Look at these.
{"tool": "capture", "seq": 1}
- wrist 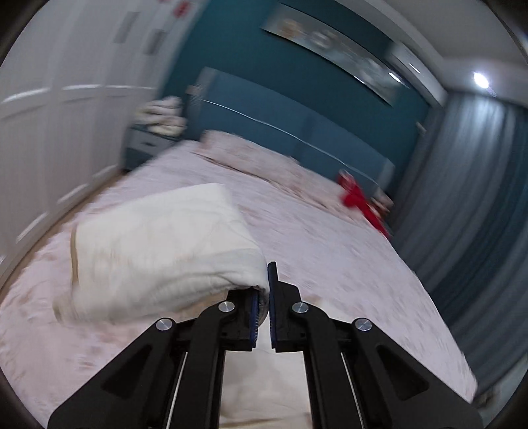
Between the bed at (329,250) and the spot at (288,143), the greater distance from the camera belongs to the spot at (288,143).
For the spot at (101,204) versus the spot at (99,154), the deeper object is the spot at (99,154).
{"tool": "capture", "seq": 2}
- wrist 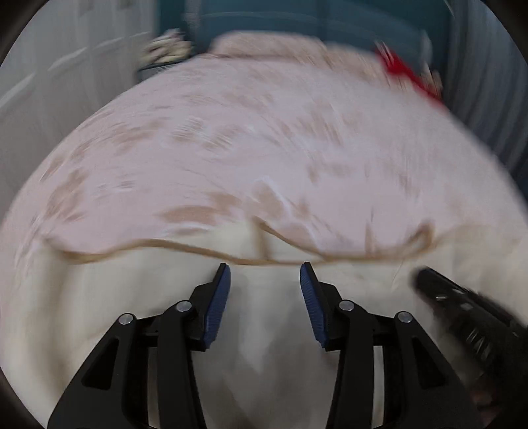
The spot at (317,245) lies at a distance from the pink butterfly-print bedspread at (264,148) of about 151 mm.
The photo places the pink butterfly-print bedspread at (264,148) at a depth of 260 mm.
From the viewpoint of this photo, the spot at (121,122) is 317 mm away.
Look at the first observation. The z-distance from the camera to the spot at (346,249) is 968 mm.
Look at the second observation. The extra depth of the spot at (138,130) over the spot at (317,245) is 120 mm.
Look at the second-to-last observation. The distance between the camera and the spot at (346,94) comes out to 1519 mm.
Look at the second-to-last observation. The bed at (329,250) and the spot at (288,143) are 1022 mm apart.
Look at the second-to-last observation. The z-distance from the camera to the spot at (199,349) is 49 mm.
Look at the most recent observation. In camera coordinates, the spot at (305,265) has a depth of 110 mm.
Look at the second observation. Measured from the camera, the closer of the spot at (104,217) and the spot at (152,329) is the spot at (152,329).
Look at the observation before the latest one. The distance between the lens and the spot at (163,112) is 1315 mm.
